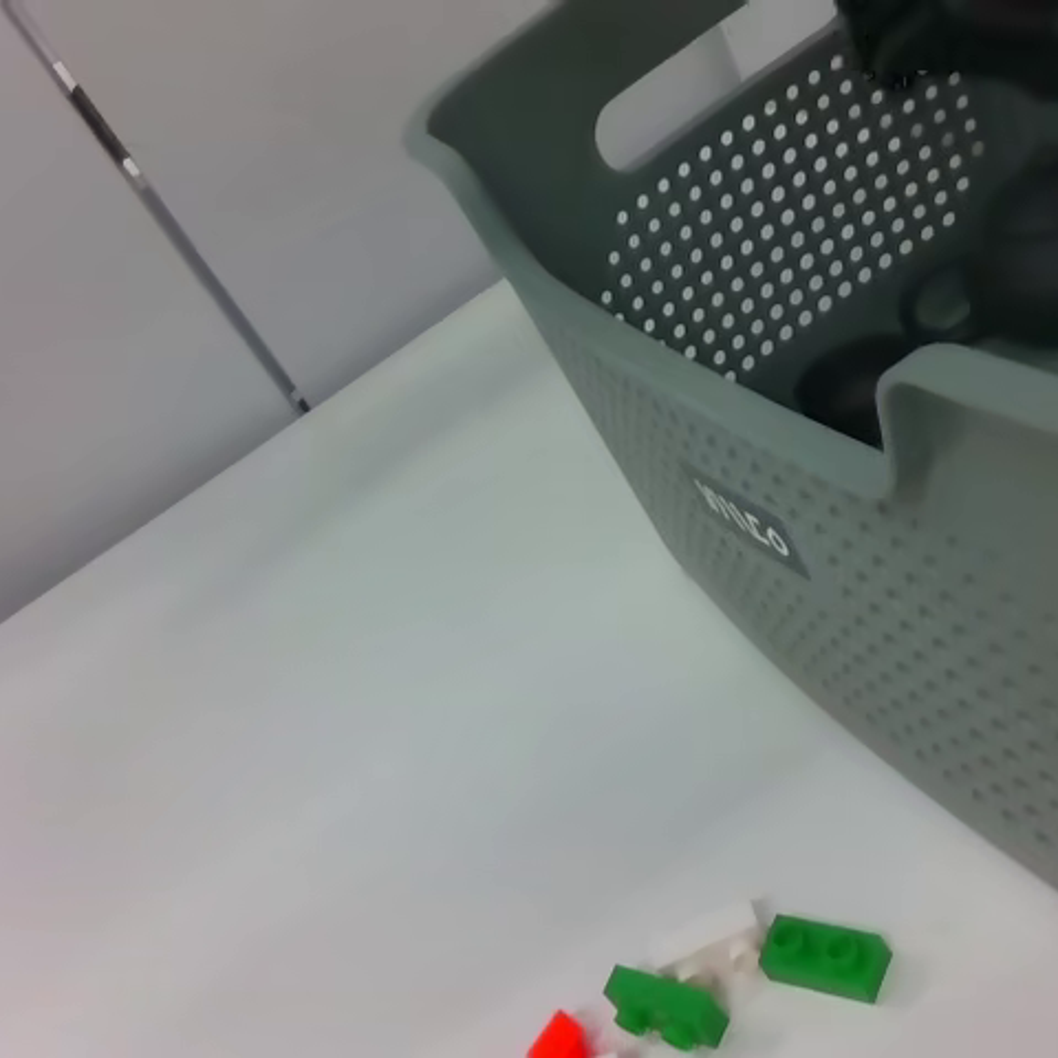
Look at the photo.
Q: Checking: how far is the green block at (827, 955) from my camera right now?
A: The distance between the lens and the green block at (827, 955) is 353mm.
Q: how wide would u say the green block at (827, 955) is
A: The physical width of the green block at (827, 955) comes out to 18mm.
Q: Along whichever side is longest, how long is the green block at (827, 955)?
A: Physically, the green block at (827, 955) is about 33mm in length.
